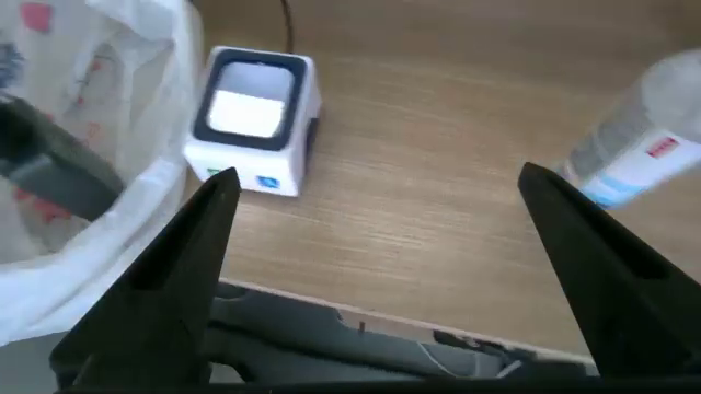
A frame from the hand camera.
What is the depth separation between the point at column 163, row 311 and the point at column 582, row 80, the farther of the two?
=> about 337 mm
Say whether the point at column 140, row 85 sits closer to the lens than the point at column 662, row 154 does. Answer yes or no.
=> no
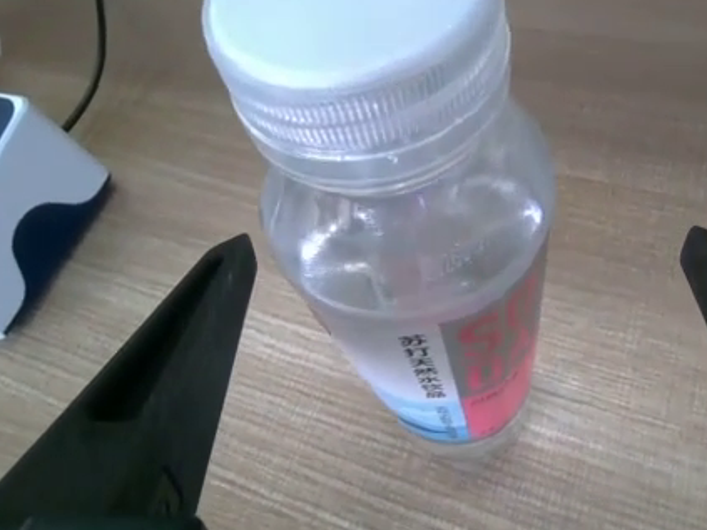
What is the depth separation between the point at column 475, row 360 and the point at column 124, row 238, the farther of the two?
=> about 222 mm
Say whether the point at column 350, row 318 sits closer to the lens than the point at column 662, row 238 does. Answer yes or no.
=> yes
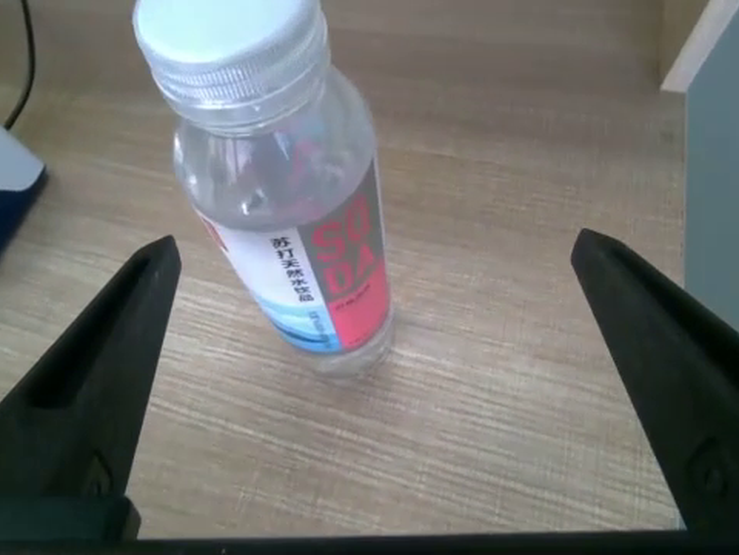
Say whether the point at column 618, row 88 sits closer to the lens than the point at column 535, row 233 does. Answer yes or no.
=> no
